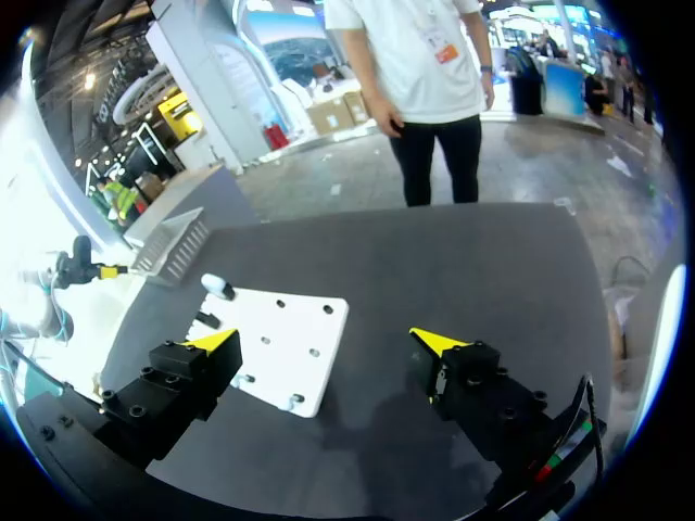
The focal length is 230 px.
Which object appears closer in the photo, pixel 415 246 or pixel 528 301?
pixel 528 301

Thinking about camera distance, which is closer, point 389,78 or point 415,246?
point 415,246

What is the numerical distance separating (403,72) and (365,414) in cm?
74.2

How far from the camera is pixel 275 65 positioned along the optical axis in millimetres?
2725

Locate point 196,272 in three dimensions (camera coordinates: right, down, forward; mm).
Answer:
(-346, 49, 502)

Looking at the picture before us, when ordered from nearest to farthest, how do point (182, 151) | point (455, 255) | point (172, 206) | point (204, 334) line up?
point (455, 255) < point (204, 334) < point (172, 206) < point (182, 151)

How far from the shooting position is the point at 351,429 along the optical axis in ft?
0.628

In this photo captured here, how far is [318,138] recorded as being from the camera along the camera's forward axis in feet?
9.557

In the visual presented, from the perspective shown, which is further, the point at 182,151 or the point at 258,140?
the point at 182,151

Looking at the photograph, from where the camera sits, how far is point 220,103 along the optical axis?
2653 millimetres

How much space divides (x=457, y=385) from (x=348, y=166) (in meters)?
2.318

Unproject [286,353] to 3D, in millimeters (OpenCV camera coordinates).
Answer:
(-63, 131, 277)

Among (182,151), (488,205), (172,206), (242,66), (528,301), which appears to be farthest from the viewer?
(182,151)

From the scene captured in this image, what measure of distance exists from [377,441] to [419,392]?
0.069 meters

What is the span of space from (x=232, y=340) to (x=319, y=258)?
29.1 cm

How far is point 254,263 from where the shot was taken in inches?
17.11

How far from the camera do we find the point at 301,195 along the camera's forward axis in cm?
212.9

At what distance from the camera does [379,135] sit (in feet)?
8.118

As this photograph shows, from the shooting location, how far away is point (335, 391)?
0.228 metres

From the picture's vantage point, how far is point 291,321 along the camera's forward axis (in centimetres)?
30.8

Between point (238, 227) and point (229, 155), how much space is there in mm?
3542

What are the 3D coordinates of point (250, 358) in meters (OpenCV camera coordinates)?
(-0.119, 0.150, 0.288)

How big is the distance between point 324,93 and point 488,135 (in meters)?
2.527
